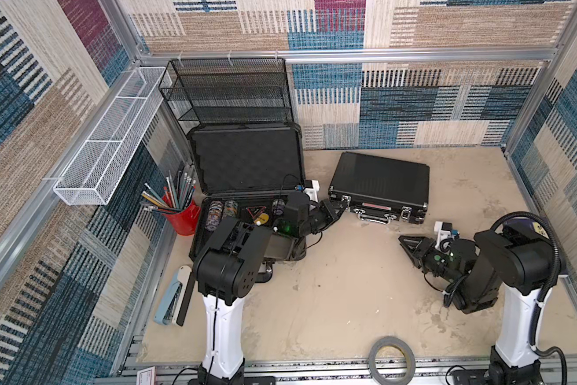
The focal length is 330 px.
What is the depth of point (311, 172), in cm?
117.2
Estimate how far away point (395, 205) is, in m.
0.97
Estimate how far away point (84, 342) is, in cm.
75.1
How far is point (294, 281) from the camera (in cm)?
92.2
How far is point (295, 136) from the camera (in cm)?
95.5
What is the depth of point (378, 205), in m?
0.99
